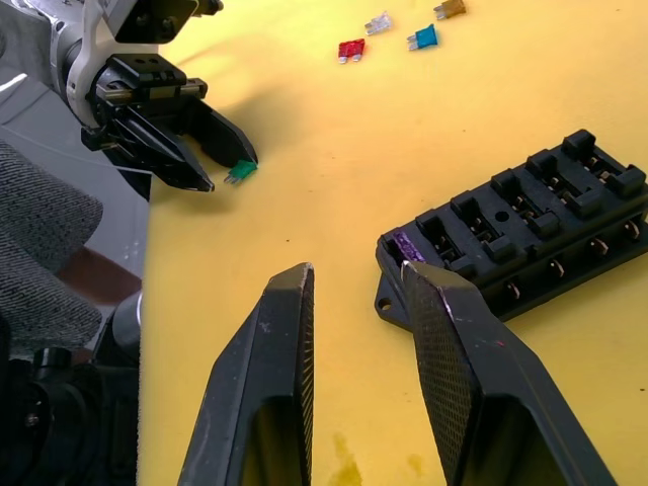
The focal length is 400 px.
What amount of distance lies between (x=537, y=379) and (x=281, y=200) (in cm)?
18.3

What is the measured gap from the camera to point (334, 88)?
273 millimetres

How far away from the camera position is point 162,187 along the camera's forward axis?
27.4 centimetres

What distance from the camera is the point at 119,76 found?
0.239 meters

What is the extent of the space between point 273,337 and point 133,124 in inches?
8.69

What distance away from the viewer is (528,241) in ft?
0.472

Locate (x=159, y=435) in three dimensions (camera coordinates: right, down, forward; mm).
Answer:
(-76, 91, 179)

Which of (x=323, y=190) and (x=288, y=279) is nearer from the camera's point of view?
(x=288, y=279)

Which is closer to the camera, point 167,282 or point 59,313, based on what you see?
point 167,282

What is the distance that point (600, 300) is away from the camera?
148mm

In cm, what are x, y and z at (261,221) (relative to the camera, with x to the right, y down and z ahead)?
(-3.7, -0.8, 22.7)

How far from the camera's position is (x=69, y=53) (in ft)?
0.823

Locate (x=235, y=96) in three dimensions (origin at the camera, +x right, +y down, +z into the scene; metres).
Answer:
(-0.071, -0.108, 0.308)

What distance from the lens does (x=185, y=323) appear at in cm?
20.7

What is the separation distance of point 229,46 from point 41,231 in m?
0.540

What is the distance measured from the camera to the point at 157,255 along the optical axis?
0.240m

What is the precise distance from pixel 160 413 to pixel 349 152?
169mm

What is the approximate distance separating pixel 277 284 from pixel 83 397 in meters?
0.280

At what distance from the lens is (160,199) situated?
0.267m

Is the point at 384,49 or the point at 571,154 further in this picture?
the point at 384,49

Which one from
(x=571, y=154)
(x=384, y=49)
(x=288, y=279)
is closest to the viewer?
(x=288, y=279)

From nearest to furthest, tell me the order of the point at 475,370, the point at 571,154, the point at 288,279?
the point at 475,370
the point at 288,279
the point at 571,154

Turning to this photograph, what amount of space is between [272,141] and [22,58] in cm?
18.2
